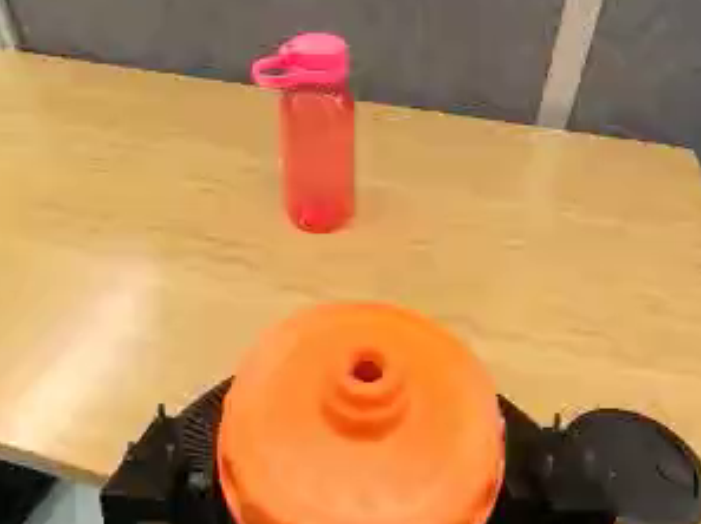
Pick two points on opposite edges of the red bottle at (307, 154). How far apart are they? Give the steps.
True span ≈ 17.5 cm
Opposite edges: (297, 36), (315, 232)
Span in the image = √((315 − 297)² + (232 − 36)²) = 197 px
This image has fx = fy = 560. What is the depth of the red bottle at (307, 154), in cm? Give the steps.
Depth = focal length × true span / span in the image = 560 × 17.5 / 197 = 49.7 cm
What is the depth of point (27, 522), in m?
1.030
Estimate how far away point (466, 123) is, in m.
0.746
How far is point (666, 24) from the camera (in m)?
0.664
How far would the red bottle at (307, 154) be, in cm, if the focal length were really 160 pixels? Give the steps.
Depth = focal length × true span / span in the image = 160 × 17.5 / 197 = 14.2 cm
